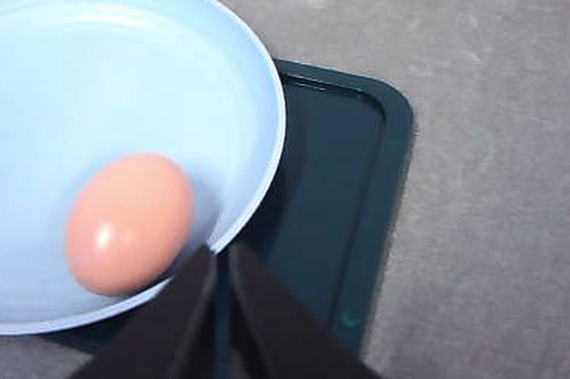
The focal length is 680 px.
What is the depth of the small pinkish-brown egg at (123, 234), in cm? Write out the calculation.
Real size ≈ 5.5 cm
Opposite edges: (95, 290), (163, 156)
Size in the image = √((163 − 95)² + (290 − 156)²) = 150 px
Depth = focal length × real size ÷ size in the image = 680 × 5.5 ÷ 150 = 24.9 cm
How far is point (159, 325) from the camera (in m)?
0.091
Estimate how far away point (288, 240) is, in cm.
27.6
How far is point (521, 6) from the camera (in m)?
0.370
